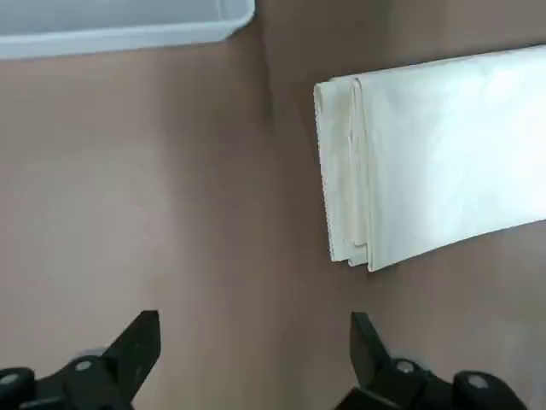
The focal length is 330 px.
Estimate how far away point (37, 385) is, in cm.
9.6
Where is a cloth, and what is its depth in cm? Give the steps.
Location: (432, 147)
Edge pixels: (425, 63), (451, 242)
Span in the image = √((451 − 425)² + (242 − 63)²) = 181 px
Real span ≈ 24.3 cm
Distance = focal length × real span / span in the image = 330 × 24.3 / 181 = 44.3 cm
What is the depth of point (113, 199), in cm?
36.3
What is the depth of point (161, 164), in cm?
36.5
